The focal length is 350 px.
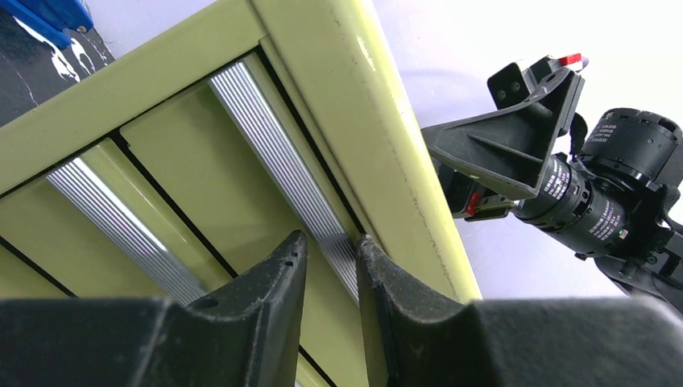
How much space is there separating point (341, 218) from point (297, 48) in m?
0.065

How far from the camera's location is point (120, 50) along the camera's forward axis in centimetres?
37.5

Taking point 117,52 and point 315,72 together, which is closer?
point 315,72

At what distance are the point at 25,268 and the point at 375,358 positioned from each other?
14.1cm

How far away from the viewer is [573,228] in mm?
284

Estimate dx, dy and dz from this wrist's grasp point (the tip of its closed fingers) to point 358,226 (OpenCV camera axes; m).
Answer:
(0.012, -0.006, -0.008)

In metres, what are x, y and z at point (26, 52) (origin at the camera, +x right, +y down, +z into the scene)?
(-0.210, -0.099, 0.234)

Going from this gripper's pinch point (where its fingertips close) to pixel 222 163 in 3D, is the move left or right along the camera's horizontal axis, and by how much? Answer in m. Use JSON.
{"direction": "left", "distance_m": 0.038}

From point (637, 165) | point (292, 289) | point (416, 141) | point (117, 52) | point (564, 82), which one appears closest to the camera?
point (292, 289)

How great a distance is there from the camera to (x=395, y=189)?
0.428 feet

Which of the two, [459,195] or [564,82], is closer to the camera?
[564,82]

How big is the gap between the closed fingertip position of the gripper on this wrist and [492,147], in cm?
14.2

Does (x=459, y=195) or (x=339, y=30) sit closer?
(x=339, y=30)

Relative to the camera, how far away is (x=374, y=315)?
8.0cm

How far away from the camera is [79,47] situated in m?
0.301

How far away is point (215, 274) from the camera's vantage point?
0.146m

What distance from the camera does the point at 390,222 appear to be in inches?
5.41

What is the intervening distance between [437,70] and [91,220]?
43.9 centimetres

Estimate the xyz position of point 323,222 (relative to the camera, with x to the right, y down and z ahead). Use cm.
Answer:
(-0.5, 1.0, 13.7)

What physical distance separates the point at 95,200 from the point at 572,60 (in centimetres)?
36.1

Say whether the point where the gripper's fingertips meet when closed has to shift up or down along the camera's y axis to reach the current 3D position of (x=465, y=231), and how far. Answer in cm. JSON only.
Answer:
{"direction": "down", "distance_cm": 3.6}

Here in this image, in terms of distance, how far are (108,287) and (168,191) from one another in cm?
5.3

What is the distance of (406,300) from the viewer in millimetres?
77

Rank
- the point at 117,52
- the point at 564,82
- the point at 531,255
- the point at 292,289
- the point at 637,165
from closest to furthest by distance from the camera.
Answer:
the point at 292,289 < the point at 564,82 < the point at 637,165 < the point at 117,52 < the point at 531,255

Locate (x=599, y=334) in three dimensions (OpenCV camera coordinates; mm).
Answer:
(24, 13, 32)

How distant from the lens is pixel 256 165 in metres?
0.129

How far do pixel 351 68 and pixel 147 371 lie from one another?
9.8cm
